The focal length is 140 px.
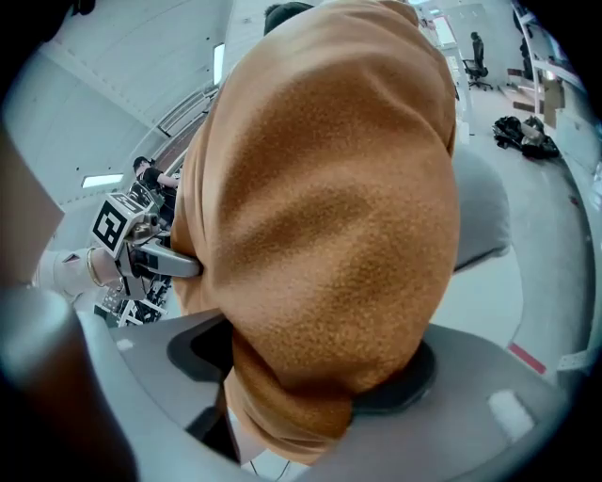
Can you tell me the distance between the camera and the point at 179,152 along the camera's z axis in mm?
2737
